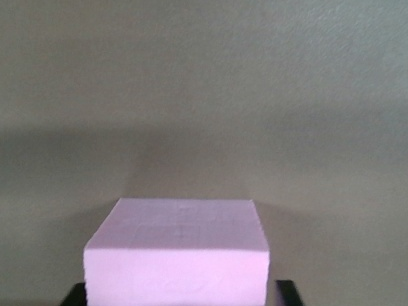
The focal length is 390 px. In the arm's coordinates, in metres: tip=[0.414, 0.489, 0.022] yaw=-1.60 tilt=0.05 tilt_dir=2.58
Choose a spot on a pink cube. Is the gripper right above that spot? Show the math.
Pink cube: at (178, 297)
Spot straight below the gripper: (185, 294)
Gap right in the picture ≈ 0.002 m
Gap up in the picture ≈ 0.022 m
Picture right, in the arm's axes = (cos(yaw), sin(yaw)) = (cos(-1.60), sin(-1.60)) = (-0.029, -1.000)
Picture up, in the arm's axes = (-sin(yaw), cos(yaw)) = (1.000, -0.029)
Move = gap right × picture right + gap up × picture up = 0.002 × (-0.029, -1.000) + 0.022 × (1.000, -0.029) = (0.022, -0.003) m
Goal = tip + move = (0.414, 0.489) + (0.022, -0.003) = (0.436, 0.486) m
Distance to move = √(0.022² + (-0.003)²) = 0.022 m
Lined up (within 0.02 m)? 0.022 ≥ 0.02, so no
